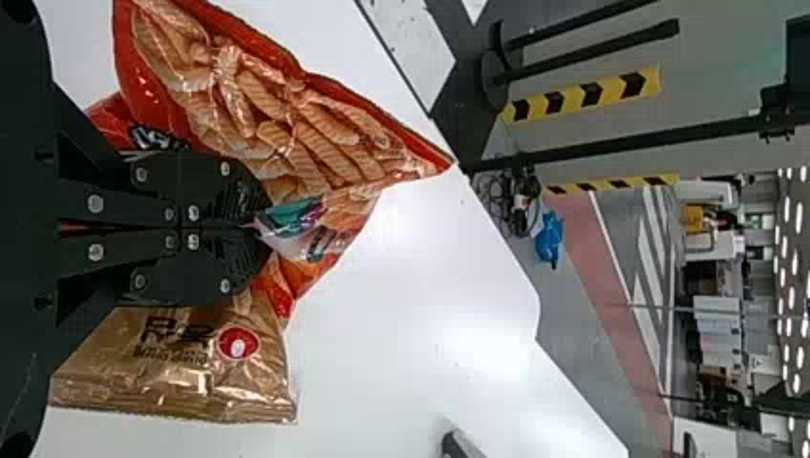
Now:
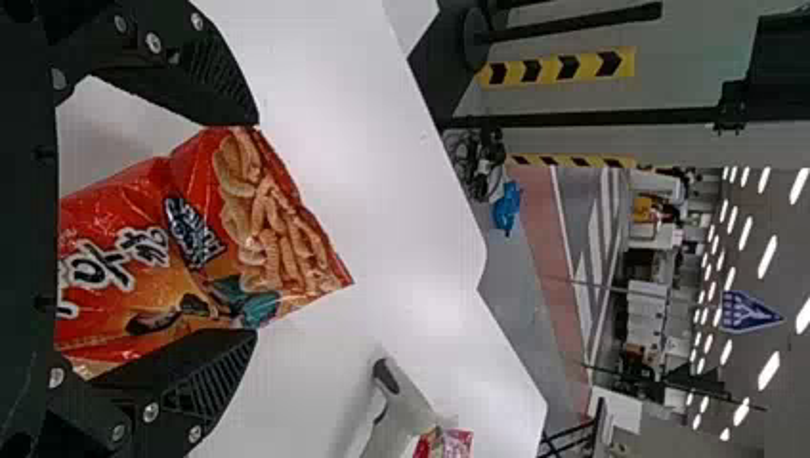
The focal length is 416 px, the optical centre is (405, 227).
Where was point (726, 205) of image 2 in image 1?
[789, 202]
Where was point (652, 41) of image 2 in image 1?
[674, 56]
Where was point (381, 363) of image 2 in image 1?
[449, 438]
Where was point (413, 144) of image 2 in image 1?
[453, 210]
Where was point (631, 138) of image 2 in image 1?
[669, 153]
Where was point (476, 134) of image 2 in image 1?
[508, 171]
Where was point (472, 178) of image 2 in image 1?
[510, 214]
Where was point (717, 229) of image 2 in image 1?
[783, 230]
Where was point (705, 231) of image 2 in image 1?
[770, 233]
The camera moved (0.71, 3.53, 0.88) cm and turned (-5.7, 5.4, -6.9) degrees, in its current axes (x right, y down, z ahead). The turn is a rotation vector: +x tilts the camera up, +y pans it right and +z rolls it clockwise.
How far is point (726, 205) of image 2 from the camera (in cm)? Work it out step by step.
Same point in image 1: (789, 202)
Lens distortion: small
Without the rotation = (789, 202) rotated by (5.7, -5.4, 6.9) degrees = (726, 205)
Disparity in x = 726 - 726 = 0 px, too small to triangulate
Depth ≈ 1043.6 cm
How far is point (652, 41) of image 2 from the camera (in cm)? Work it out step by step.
Same point in image 1: (674, 56)
Lens distortion: small
Without the rotation = (674, 56) rotated by (5.7, -5.4, 6.9) degrees = (652, 49)
Disparity in y = 49 - 41 = 8 px, too small to triangulate
Depth ≈ 195.2 cm
